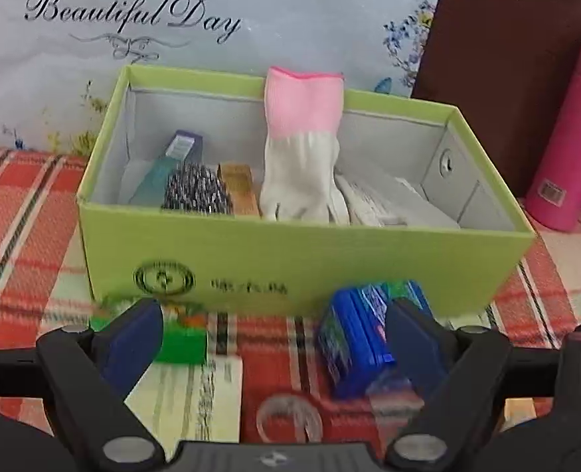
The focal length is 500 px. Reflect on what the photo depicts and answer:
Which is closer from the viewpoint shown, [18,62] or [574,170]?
[18,62]

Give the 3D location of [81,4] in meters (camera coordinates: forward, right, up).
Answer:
(0.324, -0.161, 0.174)

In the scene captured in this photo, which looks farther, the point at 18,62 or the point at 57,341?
the point at 18,62

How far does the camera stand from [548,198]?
447 millimetres

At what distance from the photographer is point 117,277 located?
0.28 metres

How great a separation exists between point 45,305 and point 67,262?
39 mm

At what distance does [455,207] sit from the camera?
39.2 cm

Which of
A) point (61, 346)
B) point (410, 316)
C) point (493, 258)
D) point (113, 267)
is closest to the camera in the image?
point (61, 346)

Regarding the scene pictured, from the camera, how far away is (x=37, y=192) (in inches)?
13.99

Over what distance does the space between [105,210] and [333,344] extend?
0.15 m

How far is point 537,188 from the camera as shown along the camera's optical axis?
18.00 inches

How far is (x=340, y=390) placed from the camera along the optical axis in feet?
0.92

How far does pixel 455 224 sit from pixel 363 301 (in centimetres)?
13.2

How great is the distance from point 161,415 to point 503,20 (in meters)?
0.40

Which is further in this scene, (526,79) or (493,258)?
(526,79)

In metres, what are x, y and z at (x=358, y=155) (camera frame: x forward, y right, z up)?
(0.422, 0.060, 0.069)

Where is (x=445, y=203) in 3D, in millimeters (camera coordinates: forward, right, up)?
(407, 133, 26)

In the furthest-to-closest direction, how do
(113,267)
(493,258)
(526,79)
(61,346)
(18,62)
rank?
(526,79)
(18,62)
(493,258)
(113,267)
(61,346)

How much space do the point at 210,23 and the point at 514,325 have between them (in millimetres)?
334

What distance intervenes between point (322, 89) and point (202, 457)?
330mm

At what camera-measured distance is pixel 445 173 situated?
0.41 meters

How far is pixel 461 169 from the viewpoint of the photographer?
0.39 metres

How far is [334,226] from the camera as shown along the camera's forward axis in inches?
10.40
